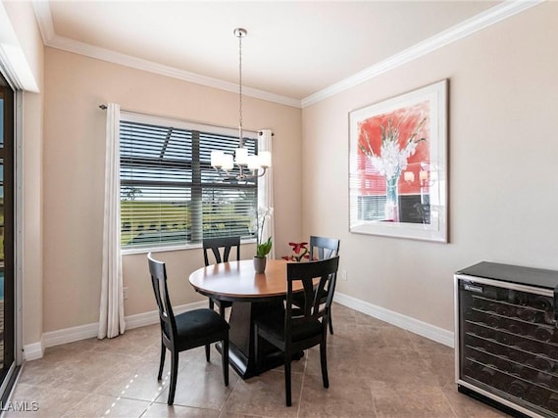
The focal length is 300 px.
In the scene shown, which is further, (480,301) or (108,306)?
(108,306)

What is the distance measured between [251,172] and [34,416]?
317 cm

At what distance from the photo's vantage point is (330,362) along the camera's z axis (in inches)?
99.1

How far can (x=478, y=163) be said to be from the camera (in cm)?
254

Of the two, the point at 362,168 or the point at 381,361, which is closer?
the point at 381,361

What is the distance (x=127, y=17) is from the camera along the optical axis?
2.49 m

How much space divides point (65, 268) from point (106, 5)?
91.4 inches

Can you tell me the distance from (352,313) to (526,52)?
9.78 ft

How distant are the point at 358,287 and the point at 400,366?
4.27 feet

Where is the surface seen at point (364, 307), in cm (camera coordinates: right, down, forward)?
(104, 120, 361)

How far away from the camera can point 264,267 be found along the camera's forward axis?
255 centimetres

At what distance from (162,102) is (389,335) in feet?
11.5

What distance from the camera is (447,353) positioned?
103 inches

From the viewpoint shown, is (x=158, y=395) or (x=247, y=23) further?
(x=247, y=23)

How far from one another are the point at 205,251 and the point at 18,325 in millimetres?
1618

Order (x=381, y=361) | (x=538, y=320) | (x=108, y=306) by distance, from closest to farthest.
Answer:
1. (x=538, y=320)
2. (x=381, y=361)
3. (x=108, y=306)

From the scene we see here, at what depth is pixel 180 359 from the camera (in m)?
2.59

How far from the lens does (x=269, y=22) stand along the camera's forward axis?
2.53 meters

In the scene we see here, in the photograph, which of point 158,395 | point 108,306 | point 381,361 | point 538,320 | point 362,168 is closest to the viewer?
point 538,320

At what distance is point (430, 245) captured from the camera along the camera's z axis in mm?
2909

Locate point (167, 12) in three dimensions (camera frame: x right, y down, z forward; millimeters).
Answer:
(-897, -1584, 2419)

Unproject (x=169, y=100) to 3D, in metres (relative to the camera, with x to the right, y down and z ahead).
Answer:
(-1.25, -1.24, 3.43)

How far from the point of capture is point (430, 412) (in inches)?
74.6
